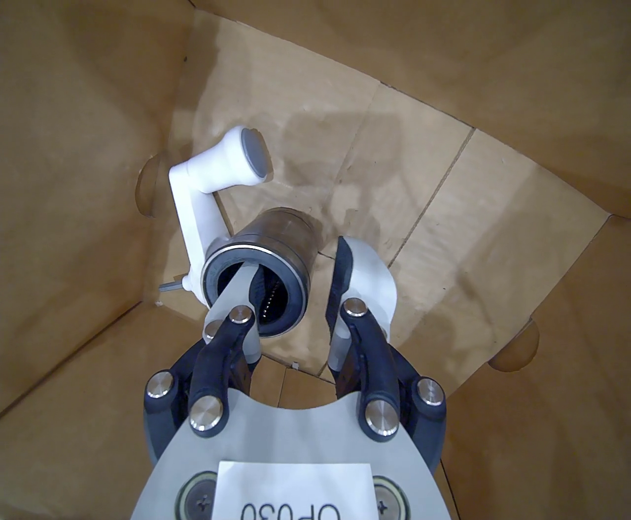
**Question:** Depth of point (297, 312) from the viewer, in mm?
**Answer:** 105

**Question:** Distance of point (536, 235) from the lens, in mm?
**Answer:** 141

**Question:** If you measured from the camera, how much farther would point (412, 308) be than point (234, 115), in mm?
**Answer:** 28

**Question:** Point (418, 159) is how far from the camera, in mm?
**Answer:** 137

**Question:** Point (298, 362) or point (267, 90), farther from camera?
**Answer:** point (298, 362)

**Question:** Distance between point (234, 115) and point (298, 362) please
In mm, please.
**Answer:** 195

